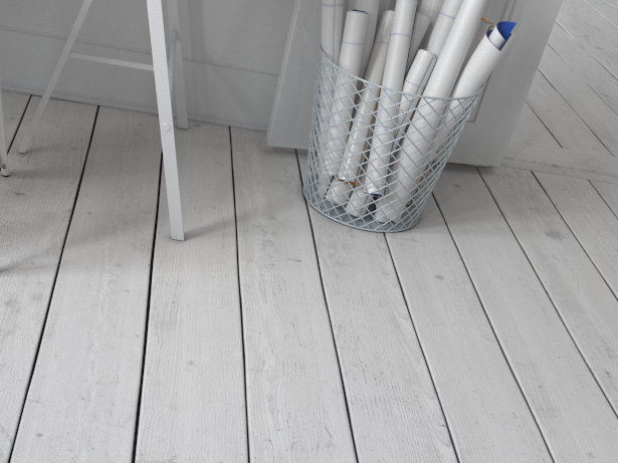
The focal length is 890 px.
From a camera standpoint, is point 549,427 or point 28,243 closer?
point 549,427

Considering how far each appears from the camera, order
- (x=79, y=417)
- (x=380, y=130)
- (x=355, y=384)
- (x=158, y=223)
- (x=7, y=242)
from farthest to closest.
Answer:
(x=380, y=130) > (x=158, y=223) > (x=7, y=242) > (x=355, y=384) > (x=79, y=417)

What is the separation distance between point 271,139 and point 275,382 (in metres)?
0.91

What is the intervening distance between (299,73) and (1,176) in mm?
753

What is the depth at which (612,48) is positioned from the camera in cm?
402

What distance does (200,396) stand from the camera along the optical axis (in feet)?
4.69

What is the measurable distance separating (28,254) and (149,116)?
2.50ft

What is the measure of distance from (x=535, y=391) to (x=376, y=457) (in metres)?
0.41

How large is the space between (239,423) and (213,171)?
88cm

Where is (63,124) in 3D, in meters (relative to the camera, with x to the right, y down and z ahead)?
(-0.60, -0.27, 2.19)

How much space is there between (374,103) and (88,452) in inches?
42.2

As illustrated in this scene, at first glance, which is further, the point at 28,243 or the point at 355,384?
the point at 28,243

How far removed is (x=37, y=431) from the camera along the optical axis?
128cm

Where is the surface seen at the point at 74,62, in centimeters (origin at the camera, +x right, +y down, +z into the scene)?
(-60, -43, 228)

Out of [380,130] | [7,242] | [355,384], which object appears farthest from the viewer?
[380,130]

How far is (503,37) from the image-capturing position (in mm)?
1961

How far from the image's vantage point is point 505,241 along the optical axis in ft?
7.09

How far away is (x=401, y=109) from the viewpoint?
201 centimetres

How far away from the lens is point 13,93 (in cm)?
227

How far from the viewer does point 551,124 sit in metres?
2.97

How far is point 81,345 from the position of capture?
147 cm

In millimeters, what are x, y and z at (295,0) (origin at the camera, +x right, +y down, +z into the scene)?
(-32, -540, 2125)

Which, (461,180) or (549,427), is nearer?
(549,427)
